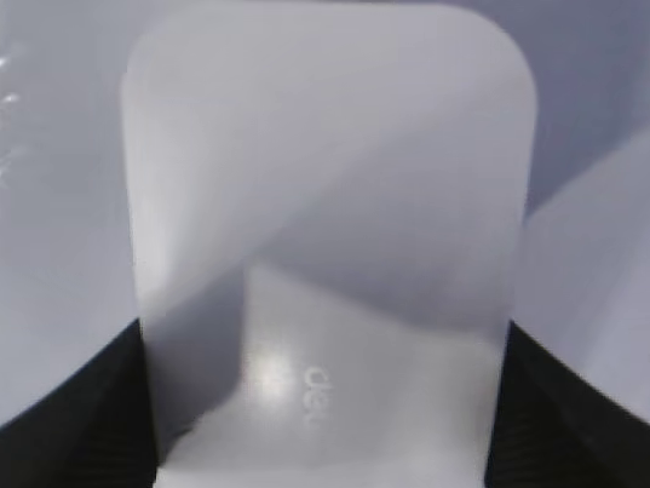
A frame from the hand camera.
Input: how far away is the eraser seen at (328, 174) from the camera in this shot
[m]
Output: 0.092
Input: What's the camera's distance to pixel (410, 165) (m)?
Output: 0.091
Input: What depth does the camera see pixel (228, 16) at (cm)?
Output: 8.4
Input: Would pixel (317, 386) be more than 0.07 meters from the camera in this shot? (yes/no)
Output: yes
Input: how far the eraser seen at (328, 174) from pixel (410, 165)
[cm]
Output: 1.3
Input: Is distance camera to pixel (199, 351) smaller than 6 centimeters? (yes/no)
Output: no
